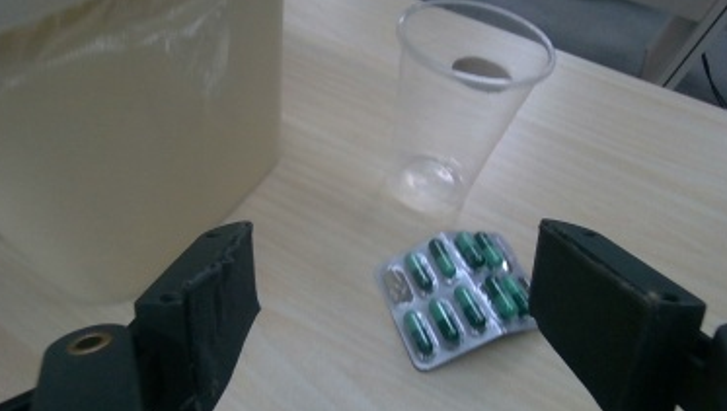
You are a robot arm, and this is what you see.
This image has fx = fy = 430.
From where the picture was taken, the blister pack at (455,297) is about 19.4 centimetres away.
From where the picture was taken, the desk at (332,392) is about 17.7 centimetres away.
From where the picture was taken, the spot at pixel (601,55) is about 166.8 centimetres away.
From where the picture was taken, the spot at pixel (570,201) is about 26.4 centimetres away.
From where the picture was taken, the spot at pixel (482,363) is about 19.3 centimetres away.
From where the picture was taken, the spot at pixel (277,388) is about 17.6 centimetres away.
